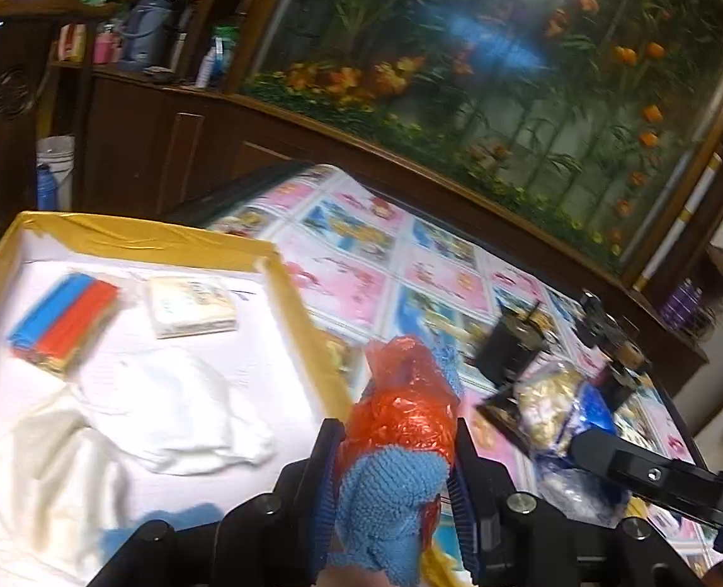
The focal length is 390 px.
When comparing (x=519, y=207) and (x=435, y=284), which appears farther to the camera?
(x=519, y=207)

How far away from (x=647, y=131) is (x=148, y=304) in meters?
1.72

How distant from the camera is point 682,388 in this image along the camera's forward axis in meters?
1.37

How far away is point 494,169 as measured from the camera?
1378 mm

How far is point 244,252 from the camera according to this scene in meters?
0.33

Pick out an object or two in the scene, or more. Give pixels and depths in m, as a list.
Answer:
- gold-rimmed tray [294, 307]: 0.292 m

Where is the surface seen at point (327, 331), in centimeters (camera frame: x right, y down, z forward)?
(-3.0, 3.4, 34.4)

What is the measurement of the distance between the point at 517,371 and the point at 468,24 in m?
1.32

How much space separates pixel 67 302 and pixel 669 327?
186.0 cm

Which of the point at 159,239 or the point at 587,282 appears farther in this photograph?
the point at 587,282

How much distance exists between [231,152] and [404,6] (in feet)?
2.81

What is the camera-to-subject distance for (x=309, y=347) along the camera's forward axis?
10.51 inches

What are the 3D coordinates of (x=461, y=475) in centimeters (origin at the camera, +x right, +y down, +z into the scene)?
(2.4, 4.5, 8.6)

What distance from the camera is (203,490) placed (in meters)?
0.17

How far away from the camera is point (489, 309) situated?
0.53 metres

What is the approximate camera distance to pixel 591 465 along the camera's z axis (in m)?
0.13

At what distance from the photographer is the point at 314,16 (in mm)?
1203

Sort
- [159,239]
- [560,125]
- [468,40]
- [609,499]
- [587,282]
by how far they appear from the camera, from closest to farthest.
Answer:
[609,499] < [159,239] < [468,40] < [560,125] < [587,282]
